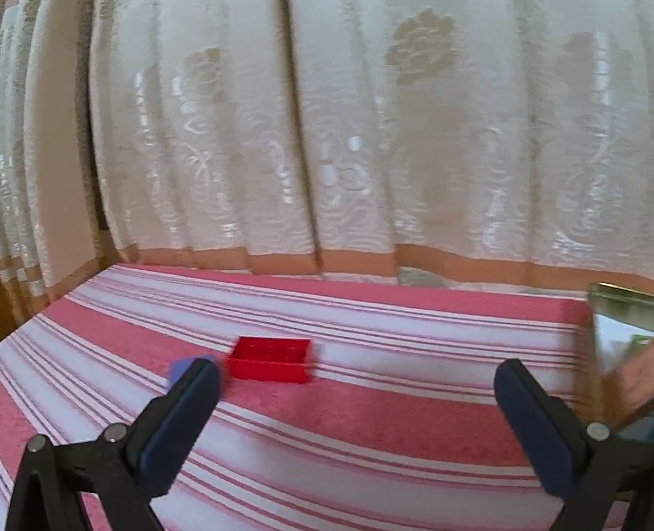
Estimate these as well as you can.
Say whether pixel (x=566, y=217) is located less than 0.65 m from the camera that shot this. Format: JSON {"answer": true}
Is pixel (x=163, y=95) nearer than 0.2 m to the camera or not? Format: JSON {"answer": false}
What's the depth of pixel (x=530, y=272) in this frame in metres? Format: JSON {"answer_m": 0.330}
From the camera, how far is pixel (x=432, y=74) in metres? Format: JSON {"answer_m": 0.280}
